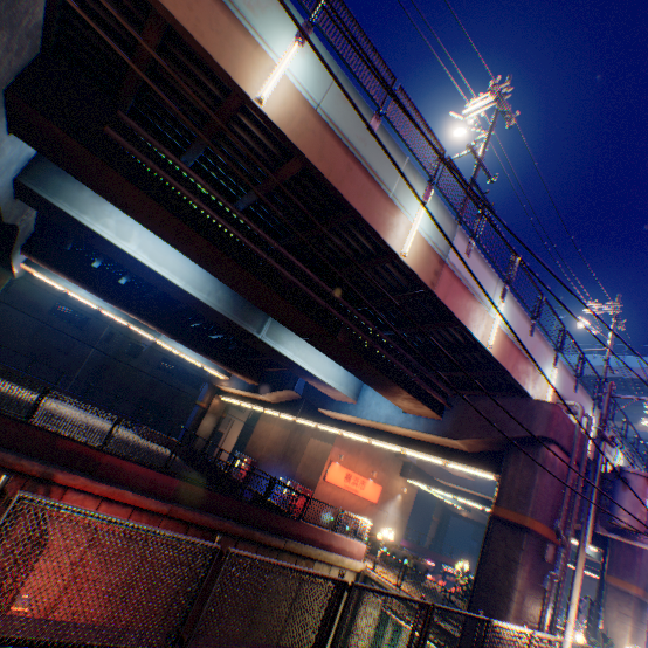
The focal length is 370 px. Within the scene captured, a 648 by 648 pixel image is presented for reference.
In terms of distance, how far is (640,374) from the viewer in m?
38.9

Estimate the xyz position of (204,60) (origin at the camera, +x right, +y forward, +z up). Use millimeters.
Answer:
(-2279, 7098, 4965)

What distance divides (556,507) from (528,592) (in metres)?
3.19

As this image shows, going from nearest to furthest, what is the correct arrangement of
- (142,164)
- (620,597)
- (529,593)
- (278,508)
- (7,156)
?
(142,164)
(7,156)
(529,593)
(278,508)
(620,597)

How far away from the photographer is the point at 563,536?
45.4 ft

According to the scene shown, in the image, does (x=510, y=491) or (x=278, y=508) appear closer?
(x=510, y=491)

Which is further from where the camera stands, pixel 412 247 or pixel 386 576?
pixel 386 576

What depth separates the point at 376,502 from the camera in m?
32.4

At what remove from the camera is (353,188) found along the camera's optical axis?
9.17 metres

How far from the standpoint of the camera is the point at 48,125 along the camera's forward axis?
8.33 m

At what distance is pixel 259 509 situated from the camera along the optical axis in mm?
16651

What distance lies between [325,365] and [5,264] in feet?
70.2

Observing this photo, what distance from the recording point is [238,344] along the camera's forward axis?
1083 inches

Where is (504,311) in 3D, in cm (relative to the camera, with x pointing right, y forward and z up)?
(636, 1361, 42)

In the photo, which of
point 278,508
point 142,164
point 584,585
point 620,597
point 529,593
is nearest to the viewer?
point 142,164

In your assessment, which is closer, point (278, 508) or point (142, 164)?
point (142, 164)

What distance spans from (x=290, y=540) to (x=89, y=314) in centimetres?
3552

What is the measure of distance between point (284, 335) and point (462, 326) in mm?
8839

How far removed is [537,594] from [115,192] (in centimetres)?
1867

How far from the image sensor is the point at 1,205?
12375 mm

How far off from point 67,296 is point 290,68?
41233mm

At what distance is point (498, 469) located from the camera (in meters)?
15.5

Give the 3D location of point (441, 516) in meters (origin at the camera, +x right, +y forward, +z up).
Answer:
(19.12, 61.50, -31.60)
